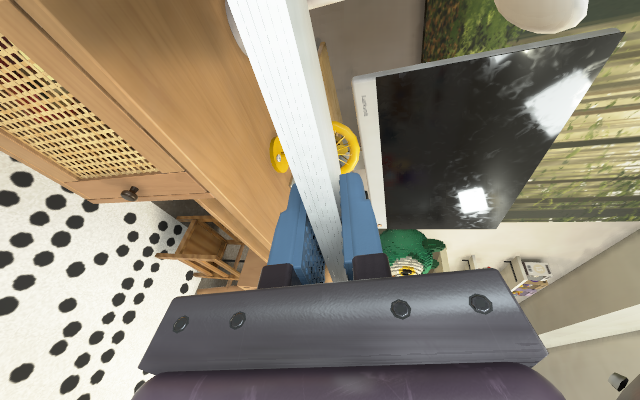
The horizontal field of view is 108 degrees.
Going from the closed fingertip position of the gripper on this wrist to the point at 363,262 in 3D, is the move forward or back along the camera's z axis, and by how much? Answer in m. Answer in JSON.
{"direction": "back", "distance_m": 0.056}

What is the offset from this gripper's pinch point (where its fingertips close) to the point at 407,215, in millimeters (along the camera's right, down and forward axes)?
(319, 56, 745)

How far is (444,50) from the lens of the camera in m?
0.64

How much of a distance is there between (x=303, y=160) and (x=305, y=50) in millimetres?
41

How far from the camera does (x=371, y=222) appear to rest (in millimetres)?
88

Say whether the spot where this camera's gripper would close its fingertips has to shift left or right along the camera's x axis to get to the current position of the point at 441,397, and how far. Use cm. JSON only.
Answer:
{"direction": "right", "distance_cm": 1.6}

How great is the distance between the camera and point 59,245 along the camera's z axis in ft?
2.54

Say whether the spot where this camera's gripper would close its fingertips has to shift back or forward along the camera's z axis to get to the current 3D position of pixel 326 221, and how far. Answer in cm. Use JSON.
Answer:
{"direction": "back", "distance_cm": 3.6}

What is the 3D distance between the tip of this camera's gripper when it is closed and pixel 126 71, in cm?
28.2

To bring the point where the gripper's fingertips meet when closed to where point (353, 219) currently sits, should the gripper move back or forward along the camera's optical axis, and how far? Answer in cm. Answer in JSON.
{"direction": "back", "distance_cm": 4.0}

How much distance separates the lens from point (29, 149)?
363 millimetres

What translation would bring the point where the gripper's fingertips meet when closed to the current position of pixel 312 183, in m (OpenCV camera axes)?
(-0.009, -0.008, -0.049)

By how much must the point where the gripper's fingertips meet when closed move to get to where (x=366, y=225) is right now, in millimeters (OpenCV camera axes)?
(11, 8, -44)

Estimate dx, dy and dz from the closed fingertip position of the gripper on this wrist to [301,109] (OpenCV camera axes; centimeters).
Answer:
(-1.2, -2.7, -6.6)

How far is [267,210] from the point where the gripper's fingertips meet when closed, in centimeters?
41.5

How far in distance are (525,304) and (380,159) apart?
8.581 feet

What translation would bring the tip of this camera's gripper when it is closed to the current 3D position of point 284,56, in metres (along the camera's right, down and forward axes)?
(-0.015, -0.037, -0.074)

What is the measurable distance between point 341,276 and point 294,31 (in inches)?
4.15

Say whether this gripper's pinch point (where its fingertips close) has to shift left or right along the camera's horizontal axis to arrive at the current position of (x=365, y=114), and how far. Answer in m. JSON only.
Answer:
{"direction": "right", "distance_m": 0.101}

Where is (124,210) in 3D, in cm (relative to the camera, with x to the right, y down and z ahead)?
(-80.4, 4.3, 96.8)
